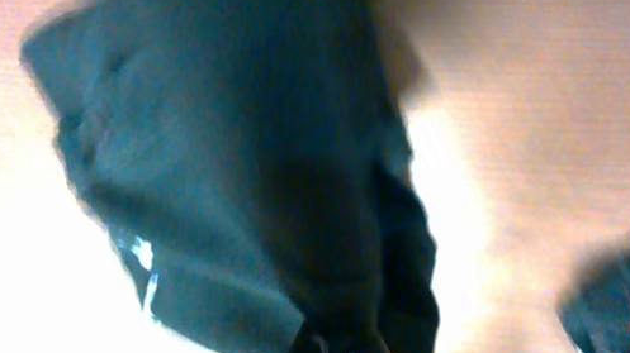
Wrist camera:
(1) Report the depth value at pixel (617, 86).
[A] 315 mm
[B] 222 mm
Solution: B
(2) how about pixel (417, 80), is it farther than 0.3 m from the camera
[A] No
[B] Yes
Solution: A
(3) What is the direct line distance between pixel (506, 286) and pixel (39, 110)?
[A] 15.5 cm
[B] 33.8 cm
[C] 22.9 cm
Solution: B
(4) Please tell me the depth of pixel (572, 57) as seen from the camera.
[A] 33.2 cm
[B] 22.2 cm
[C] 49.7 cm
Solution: B
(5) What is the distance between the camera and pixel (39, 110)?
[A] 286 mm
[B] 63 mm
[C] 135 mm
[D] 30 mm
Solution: A
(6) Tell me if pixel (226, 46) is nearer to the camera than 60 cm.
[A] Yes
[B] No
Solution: A
